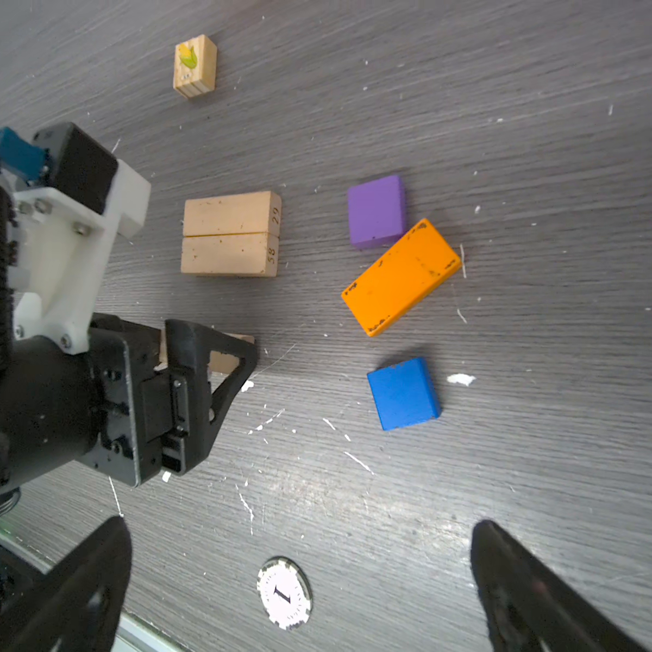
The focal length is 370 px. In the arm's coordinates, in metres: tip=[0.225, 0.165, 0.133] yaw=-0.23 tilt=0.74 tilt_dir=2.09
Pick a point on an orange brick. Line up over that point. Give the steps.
Orange brick: at (401, 276)
Going straight down, the gripper lands at: (416, 438)
Error right in the image ≈ -0.001 m
Error up in the image ≈ 0.081 m
Image right, in the arm's axes = (cos(yaw), sin(yaw)) = (cos(-0.23), sin(-0.23)) = (0.974, -0.228)
Image up, in the arm's axes = (-sin(yaw), cos(yaw)) = (0.228, 0.974)
Move = error right × image right + error up × image up = -0.001 × (0.974, -0.228) + 0.081 × (0.228, 0.974) = (0.017, 0.079) m
Target = tip + move = (0.225, 0.165) + (0.017, 0.079) = (0.242, 0.244) m
Distance to move = √(0.017² + 0.079²) = 0.081 m
Lined up before moving (within 0.02 m)? 0.081 ≥ 0.02, so no
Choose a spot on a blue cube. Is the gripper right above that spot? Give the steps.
Blue cube: at (404, 393)
Going straight down, the gripper lands at: (416, 438)
Error right in the image ≈ -0.002 m
Error up in the image ≈ 0.024 m
Image right, in the arm's axes = (cos(yaw), sin(yaw)) = (cos(-0.23), sin(-0.23)) = (0.974, -0.228)
Image up, in the arm's axes = (-sin(yaw), cos(yaw)) = (0.228, 0.974)
Move = error right × image right + error up × image up = -0.002 × (0.974, -0.228) + 0.024 × (0.228, 0.974) = (0.004, 0.024) m
Target = tip + move = (0.225, 0.165) + (0.004, 0.024) = (0.229, 0.189) m
Distance to move = √(0.004² + 0.024²) = 0.024 m
Lined up (within 0.02 m)? 0.024 ≥ 0.02, so no
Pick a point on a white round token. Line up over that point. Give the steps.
White round token: at (284, 591)
Going straight down, the gripper lands at: (416, 438)
Error right in the image ≈ -0.083 m
Error up in the image ≈ -0.098 m
Image right, in the arm's axes = (cos(yaw), sin(yaw)) = (cos(-0.23), sin(-0.23)) = (0.974, -0.228)
Image up, in the arm's axes = (-sin(yaw), cos(yaw)) = (0.228, 0.974)
Move = error right × image right + error up × image up = -0.083 × (0.974, -0.228) + (-0.098) × (0.228, 0.974) = (-0.103, -0.077) m
Target = tip + move = (0.225, 0.165) + (-0.103, -0.077) = (0.122, 0.088) m
Distance to move = √((-0.103)² + (-0.077)²) = 0.129 m
Lined up before moving (within 0.02 m)? 0.129 ≥ 0.02, so no
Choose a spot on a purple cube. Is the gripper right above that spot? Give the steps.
Purple cube: at (377, 212)
Going straight down, the gripper lands at: (416, 438)
Error right in the image ≈ -0.014 m
Error up in the image ≈ 0.114 m
Image right, in the arm's axes = (cos(yaw), sin(yaw)) = (cos(-0.23), sin(-0.23)) = (0.974, -0.228)
Image up, in the arm's axes = (-sin(yaw), cos(yaw)) = (0.228, 0.974)
Move = error right × image right + error up × image up = -0.014 × (0.974, -0.228) + 0.114 × (0.228, 0.974) = (0.012, 0.114) m
Target = tip + move = (0.225, 0.165) + (0.012, 0.114) = (0.237, 0.279) m
Distance to move = √(0.012² + 0.114²) = 0.115 m
Lined up (within 0.02 m)? 0.115 ≥ 0.02, so no
